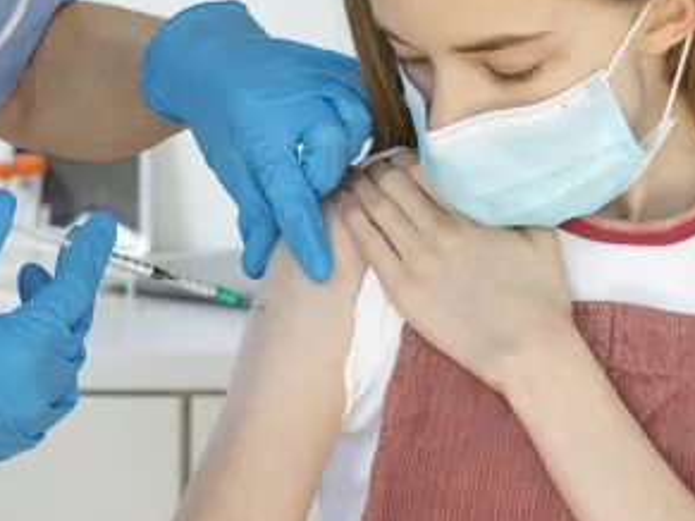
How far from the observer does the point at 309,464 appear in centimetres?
131

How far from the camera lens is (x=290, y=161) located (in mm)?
1389

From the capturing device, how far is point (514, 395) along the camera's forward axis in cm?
128

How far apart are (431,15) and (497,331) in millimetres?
221

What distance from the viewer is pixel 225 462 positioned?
1.31m

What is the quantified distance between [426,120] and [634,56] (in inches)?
6.4

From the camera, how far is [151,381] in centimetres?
207

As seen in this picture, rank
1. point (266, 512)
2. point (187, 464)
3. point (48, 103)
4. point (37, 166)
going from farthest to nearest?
point (37, 166) → point (187, 464) → point (48, 103) → point (266, 512)

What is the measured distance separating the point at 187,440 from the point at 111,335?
0.49 feet

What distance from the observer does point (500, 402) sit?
4.36 ft

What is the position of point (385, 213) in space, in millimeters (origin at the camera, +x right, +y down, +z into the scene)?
(28, -34, 1375)

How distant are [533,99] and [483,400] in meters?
0.21

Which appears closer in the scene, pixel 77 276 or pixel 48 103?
pixel 77 276

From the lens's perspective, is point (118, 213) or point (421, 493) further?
point (118, 213)

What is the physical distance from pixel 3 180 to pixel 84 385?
0.64m

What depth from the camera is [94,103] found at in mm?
1645

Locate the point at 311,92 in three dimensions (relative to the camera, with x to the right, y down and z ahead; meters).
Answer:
(-0.03, -0.13, 1.44)

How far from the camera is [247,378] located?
1337 mm

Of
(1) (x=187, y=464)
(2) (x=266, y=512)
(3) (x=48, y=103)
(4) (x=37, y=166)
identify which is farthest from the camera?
(4) (x=37, y=166)

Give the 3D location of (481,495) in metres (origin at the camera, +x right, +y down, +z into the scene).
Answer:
(0.09, 0.16, 1.31)

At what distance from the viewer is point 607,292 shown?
137 centimetres

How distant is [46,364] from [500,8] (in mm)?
390

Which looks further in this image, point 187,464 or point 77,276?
point 187,464
